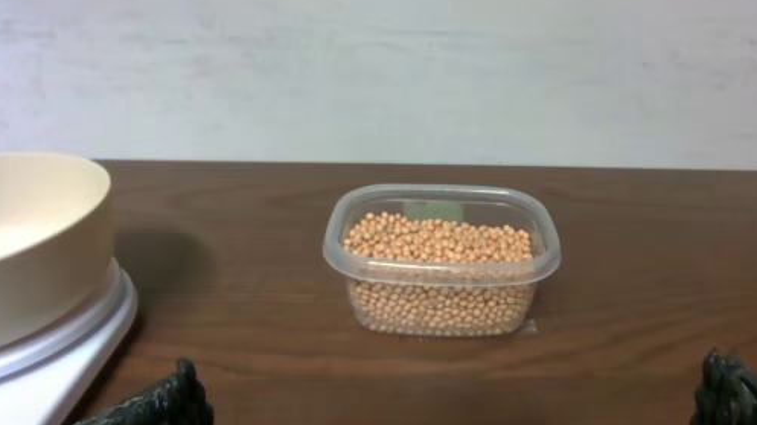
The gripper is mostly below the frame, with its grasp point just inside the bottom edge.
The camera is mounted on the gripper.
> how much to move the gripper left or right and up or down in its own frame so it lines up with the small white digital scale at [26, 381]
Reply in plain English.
You'd move 23.5 cm to the left and 11.8 cm down.
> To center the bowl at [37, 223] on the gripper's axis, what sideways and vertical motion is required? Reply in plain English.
In the gripper frame, pointing the fingers straight at the bowl at [37, 223] calls for a shift of 29.1 cm to the left and 6.5 cm down.
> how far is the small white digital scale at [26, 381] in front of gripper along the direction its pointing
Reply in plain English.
14.3 cm from the fingertips.
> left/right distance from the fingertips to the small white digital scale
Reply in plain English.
Best guess: 23.5 cm to the left.
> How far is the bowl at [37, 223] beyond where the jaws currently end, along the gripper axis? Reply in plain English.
That'd be 24.7 cm.
